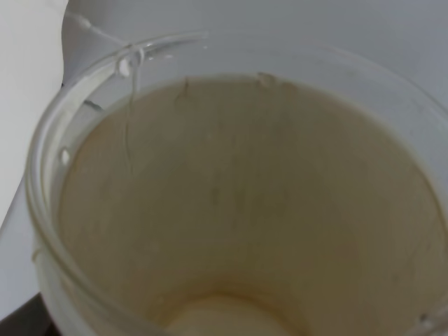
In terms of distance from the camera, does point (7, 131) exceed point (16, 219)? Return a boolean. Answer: false
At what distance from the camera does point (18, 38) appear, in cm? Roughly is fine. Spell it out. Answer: twenty-three centimetres
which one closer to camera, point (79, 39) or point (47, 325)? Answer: point (47, 325)
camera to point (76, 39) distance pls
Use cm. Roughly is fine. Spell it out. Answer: twenty-seven centimetres
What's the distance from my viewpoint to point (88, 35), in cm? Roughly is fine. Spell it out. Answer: twenty-seven centimetres
